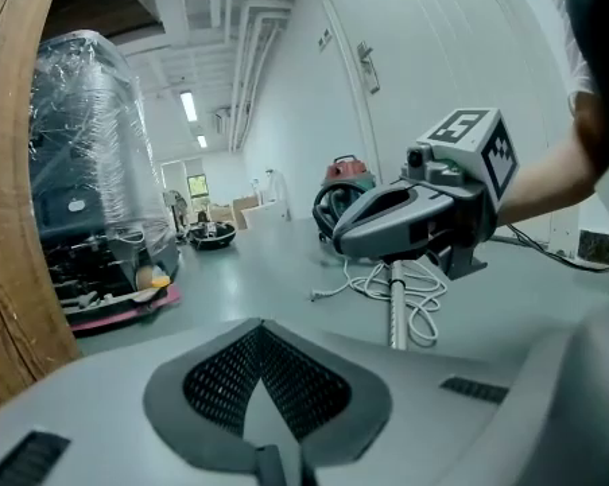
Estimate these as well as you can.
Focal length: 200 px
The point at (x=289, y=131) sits 96.1 in from the camera.
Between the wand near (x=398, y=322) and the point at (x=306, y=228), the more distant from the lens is the point at (x=306, y=228).
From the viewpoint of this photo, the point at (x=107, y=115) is 14.8 in away.
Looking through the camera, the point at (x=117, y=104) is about 16.2 in away.
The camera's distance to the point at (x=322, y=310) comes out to 21.8 in.
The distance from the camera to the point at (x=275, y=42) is 73.6 in.
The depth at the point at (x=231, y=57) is 89.2 in.
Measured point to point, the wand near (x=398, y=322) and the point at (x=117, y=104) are 41.4 in apart.
